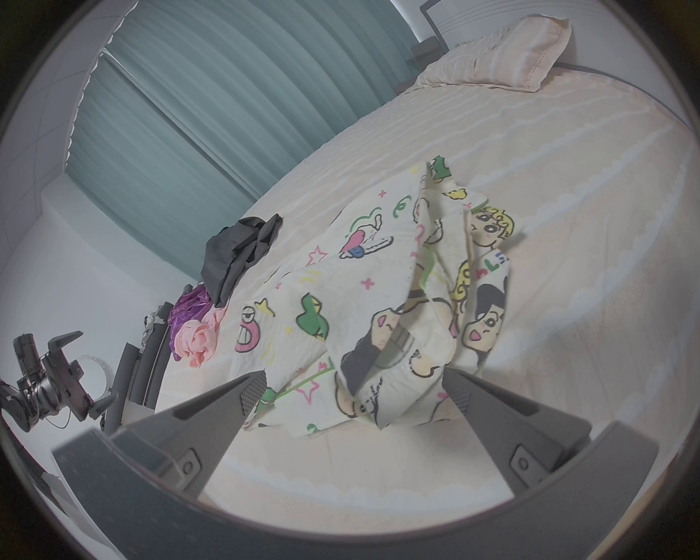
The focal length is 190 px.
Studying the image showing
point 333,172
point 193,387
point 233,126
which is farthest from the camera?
point 233,126

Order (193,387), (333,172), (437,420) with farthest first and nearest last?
(333,172)
(193,387)
(437,420)

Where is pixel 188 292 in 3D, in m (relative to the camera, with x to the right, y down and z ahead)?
(-0.612, 0.044, 0.580)

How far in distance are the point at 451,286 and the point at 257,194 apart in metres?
1.764

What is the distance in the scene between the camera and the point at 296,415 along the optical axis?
12.8 centimetres

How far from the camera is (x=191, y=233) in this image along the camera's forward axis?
162.2cm

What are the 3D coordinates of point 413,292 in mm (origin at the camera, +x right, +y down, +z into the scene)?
(37, 7, 104)

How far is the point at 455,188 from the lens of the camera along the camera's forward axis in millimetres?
144

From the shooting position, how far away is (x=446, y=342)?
9.3 centimetres

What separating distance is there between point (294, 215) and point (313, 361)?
0.400 metres

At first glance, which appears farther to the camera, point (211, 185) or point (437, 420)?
point (211, 185)

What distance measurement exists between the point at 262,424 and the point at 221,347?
232 millimetres

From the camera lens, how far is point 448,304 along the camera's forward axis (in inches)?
3.81

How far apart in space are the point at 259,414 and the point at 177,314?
619 millimetres

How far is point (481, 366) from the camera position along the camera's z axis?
0.092m

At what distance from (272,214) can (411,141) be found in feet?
1.685

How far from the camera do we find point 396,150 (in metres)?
0.324

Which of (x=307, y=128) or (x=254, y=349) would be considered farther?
(x=307, y=128)

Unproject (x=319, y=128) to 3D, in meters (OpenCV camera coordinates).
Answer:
(-0.218, -1.109, 1.138)

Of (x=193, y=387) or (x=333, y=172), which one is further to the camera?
(x=333, y=172)

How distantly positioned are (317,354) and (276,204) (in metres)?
0.710

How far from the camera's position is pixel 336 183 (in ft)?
1.289

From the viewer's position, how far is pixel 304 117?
1.067 m
